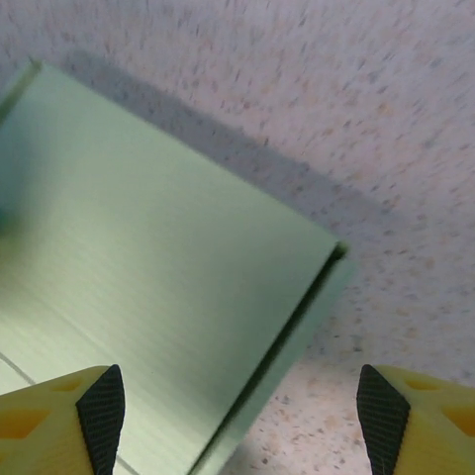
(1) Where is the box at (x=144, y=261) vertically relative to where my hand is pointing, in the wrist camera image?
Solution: up 0.3 cm
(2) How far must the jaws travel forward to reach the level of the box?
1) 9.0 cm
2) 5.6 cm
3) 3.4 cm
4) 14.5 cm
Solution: 2) 5.6 cm
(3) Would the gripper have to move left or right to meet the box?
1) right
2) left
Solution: 2) left
